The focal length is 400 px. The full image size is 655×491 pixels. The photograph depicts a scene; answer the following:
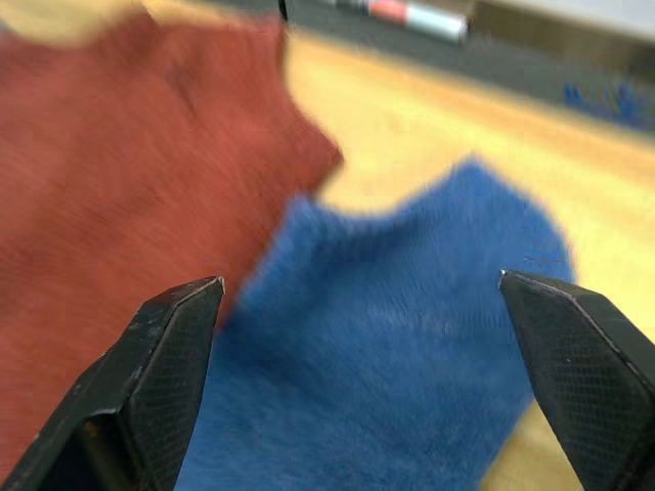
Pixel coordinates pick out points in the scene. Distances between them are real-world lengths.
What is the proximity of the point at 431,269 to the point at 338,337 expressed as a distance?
0.035m

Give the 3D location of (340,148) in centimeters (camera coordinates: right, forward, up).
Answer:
(0.5, 15.9, 3.7)

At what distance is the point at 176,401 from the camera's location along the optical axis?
2.87 inches

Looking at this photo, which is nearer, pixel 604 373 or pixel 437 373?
pixel 604 373

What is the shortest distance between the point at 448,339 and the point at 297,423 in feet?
0.155

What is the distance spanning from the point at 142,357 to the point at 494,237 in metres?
0.106

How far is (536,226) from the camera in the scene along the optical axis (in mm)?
132

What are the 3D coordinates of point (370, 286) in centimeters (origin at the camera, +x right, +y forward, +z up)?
(1.3, 11.8, -1.3)

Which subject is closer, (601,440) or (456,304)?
(601,440)

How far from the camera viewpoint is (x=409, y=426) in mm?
103

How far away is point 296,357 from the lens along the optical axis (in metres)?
0.109

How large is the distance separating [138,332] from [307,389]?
52 mm

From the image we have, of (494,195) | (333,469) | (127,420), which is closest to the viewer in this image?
(127,420)

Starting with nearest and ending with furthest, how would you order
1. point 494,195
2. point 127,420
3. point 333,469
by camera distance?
point 127,420
point 333,469
point 494,195

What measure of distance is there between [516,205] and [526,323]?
0.185ft

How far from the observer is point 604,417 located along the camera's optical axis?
0.066 metres

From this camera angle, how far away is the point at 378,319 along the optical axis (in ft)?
0.376

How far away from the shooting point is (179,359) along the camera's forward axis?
7.4cm

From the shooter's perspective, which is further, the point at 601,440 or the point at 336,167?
the point at 336,167

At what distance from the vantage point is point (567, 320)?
7.6 cm

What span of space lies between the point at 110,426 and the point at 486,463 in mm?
87

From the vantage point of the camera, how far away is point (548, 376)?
3.25 inches

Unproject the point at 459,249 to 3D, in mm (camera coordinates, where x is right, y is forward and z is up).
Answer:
(41, 124, -2)
